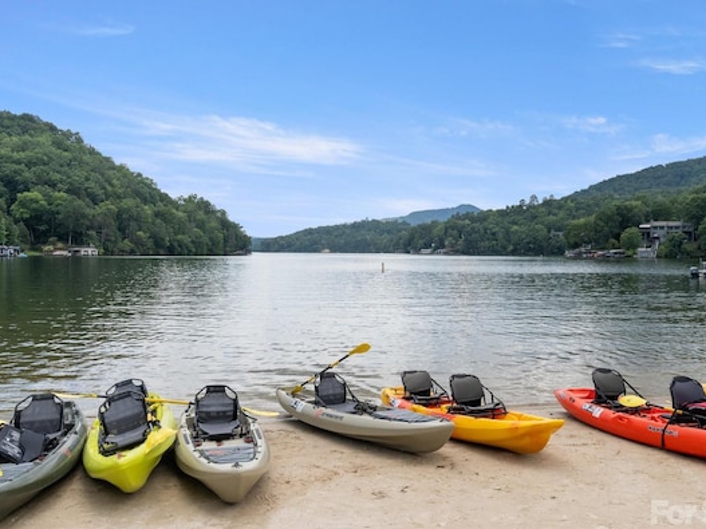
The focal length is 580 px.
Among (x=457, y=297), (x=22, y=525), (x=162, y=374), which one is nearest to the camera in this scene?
(x=22, y=525)

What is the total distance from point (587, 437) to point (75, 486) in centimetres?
1091

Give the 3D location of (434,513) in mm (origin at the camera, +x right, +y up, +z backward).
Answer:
(1335, -4064, -9496)

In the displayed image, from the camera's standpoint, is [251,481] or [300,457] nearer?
[251,481]

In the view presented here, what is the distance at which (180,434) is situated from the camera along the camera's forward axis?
11179 mm

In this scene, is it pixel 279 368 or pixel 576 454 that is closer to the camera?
pixel 576 454

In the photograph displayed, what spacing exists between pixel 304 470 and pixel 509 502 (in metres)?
3.92

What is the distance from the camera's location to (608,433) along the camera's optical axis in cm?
1379

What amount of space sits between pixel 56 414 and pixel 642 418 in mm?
12612

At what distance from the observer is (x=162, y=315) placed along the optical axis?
3752 cm

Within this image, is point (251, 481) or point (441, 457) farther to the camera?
point (441, 457)

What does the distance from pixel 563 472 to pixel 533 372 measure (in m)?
10.8

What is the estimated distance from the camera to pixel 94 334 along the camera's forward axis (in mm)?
29325

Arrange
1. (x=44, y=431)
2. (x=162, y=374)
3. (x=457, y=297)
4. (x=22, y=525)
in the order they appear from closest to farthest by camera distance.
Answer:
(x=22, y=525)
(x=44, y=431)
(x=162, y=374)
(x=457, y=297)

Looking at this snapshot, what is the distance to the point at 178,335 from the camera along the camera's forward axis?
2982cm

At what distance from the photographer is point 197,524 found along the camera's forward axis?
9083mm

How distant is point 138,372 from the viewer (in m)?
21.4

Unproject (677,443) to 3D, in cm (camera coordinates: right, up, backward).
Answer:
(683, -379, -1219)

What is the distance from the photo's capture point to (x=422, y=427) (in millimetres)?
11571

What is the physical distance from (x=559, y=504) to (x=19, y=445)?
31.2ft

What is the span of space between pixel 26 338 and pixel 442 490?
23.8 metres

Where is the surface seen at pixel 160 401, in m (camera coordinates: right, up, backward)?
(-4.31, -3.06, -13.08)

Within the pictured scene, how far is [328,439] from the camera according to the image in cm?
1344
